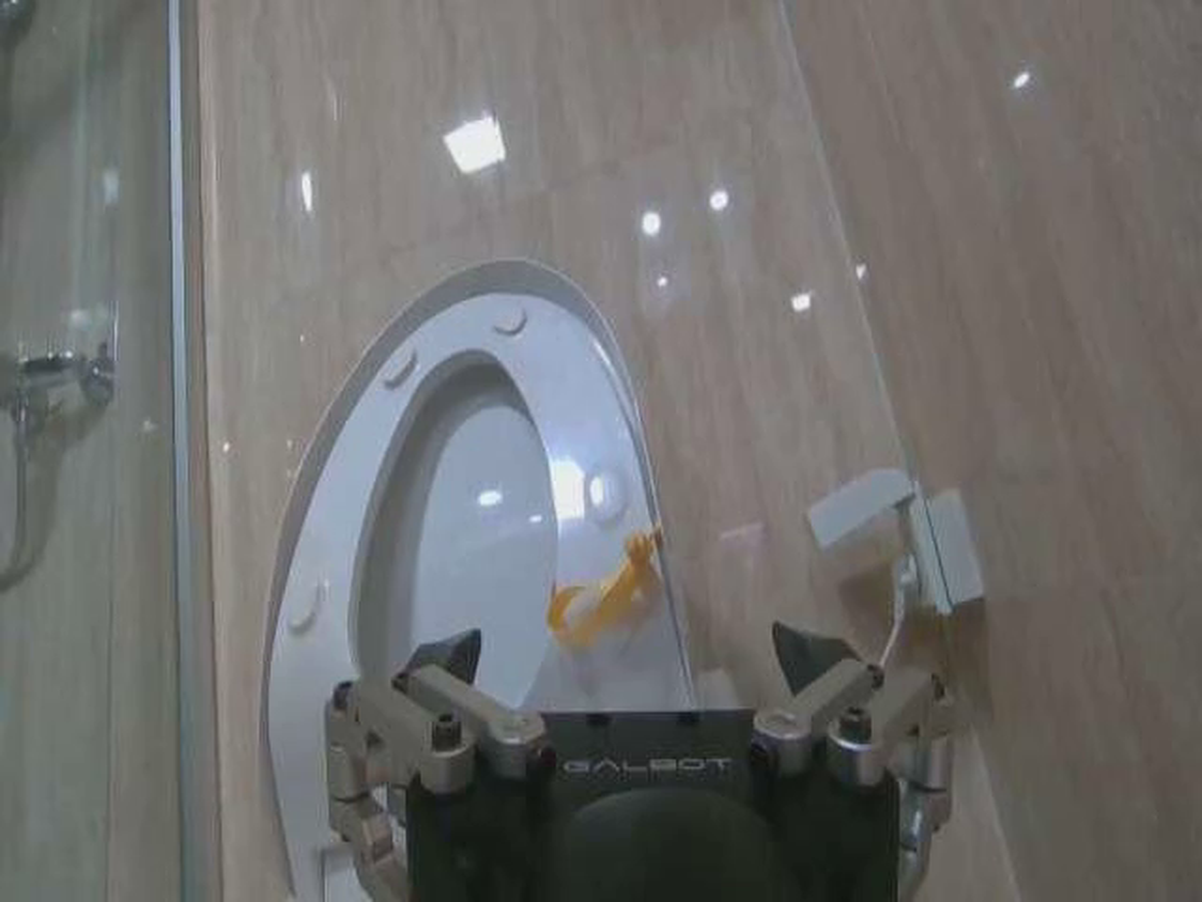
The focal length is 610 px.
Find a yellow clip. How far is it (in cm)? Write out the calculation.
Pixel: (603, 602)
Opposite edges: (552, 632), (650, 562)
Apparent size = sqrt((650 - 552)^2 + (632 - 562)^2) = 120 px
Physical size: about 8.3 cm
Depth = focal length * physical size / apparent size = 610 * 8.3 / 120 = 42.2 cm
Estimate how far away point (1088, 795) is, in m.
0.45
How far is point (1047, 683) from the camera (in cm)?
48.1
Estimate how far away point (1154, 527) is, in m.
0.33
